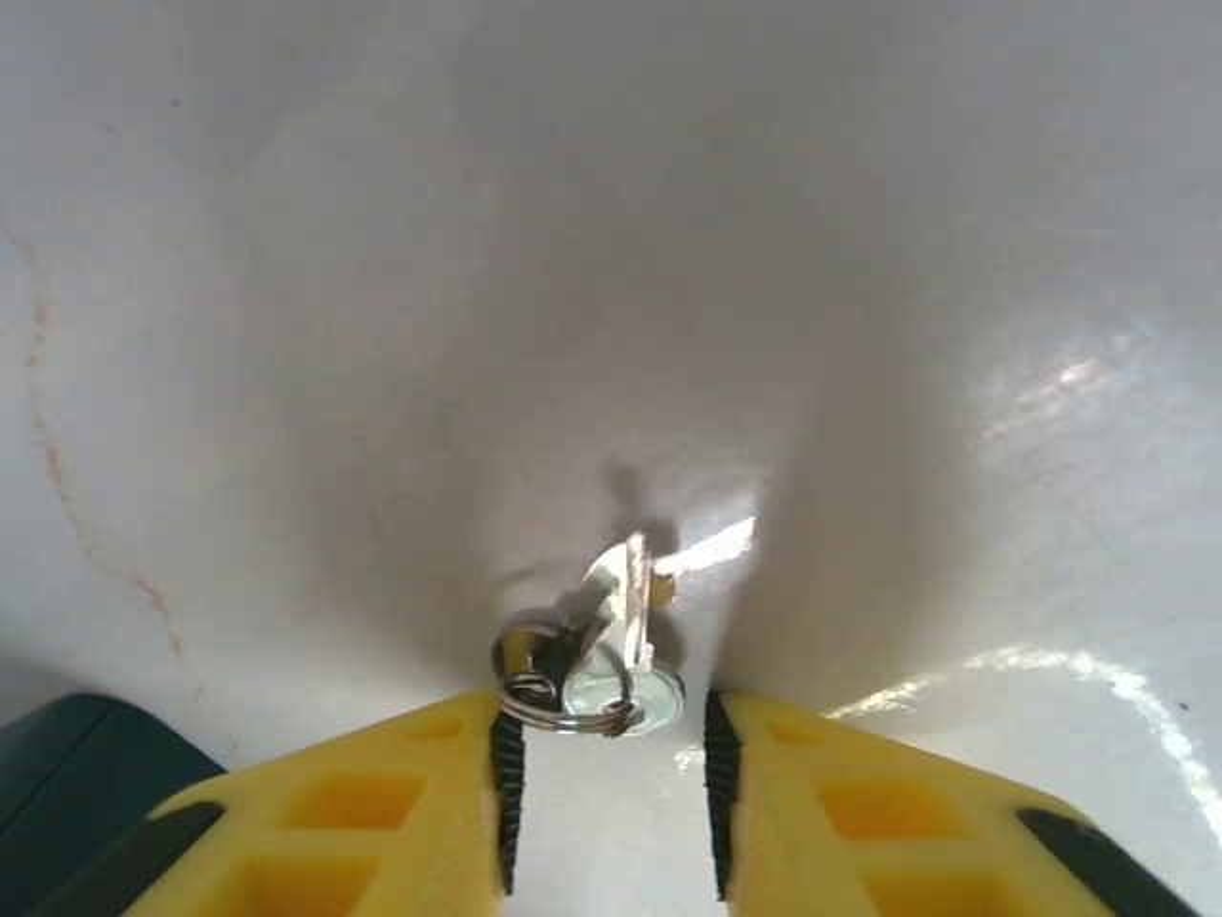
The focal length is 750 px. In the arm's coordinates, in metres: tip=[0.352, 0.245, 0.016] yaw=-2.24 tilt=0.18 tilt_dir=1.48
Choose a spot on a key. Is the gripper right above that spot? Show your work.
Key: at (621, 612)
Going straight down, the gripper lands at: (618, 727)
Offset right in the picture ~ 0.000 m
Offset up in the picture ~ 0.019 m
Picture right, in the arm's axes = (cos(yaw), sin(yaw)) = (cos(-2.24), sin(-2.24)) = (-0.620, -0.784)
Picture up, in the arm's axes = (-sin(yaw), cos(yaw)) = (0.784, -0.620)
Move = offset right * picture right + offset up * picture up = 0.000 * (-0.620, -0.784) + 0.019 * (0.784, -0.620) = (0.015, -0.012) m
Goal = tip + move = (0.352, 0.245) + (0.015, -0.012) = (0.367, 0.233) m
Distance to move = sqrt(0.015**2 + (-0.012)**2) = 0.019 m
Lined up (within 0.02 m)? 0.019 < 0.02, so yes
